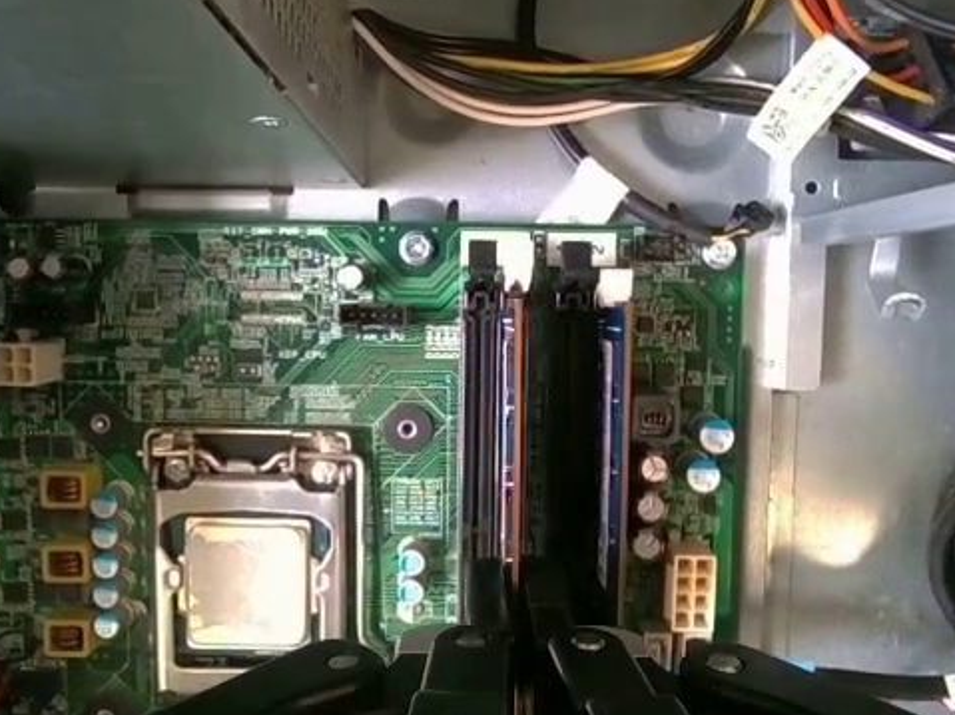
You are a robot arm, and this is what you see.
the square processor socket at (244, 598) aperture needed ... 31mm
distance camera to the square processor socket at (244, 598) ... 190mm
